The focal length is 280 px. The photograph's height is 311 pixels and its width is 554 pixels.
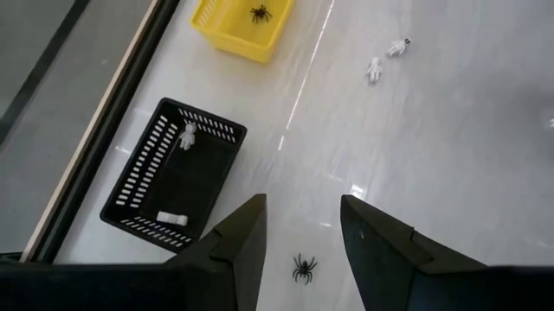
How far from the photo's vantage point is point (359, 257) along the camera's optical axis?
8.7cm

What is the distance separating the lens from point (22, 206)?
1257 millimetres

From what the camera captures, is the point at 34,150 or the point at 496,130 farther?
the point at 34,150

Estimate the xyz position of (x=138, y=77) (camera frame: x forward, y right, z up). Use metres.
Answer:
(0.401, -0.202, 0.117)

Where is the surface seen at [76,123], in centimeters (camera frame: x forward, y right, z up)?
(134.4, -98.2, 17.3)

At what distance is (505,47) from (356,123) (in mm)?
250

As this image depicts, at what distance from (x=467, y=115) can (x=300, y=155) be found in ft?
0.761

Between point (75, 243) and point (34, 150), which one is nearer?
point (75, 243)

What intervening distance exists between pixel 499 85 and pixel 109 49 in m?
1.661

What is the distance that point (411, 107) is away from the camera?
1.250 ft

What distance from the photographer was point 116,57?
1.428m

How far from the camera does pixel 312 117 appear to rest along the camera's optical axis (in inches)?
15.06

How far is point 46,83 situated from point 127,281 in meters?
1.859

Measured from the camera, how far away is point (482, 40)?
403mm

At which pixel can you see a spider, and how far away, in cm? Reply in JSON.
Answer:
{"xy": [302, 268], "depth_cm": 33.6}

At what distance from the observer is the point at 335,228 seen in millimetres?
346

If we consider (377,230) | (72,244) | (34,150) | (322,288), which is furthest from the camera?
(34,150)

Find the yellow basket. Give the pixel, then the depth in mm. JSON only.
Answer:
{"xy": [247, 25], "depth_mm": 417}

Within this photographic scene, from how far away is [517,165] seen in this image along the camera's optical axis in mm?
358

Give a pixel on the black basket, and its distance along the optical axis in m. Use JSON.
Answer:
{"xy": [173, 173], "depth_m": 0.363}
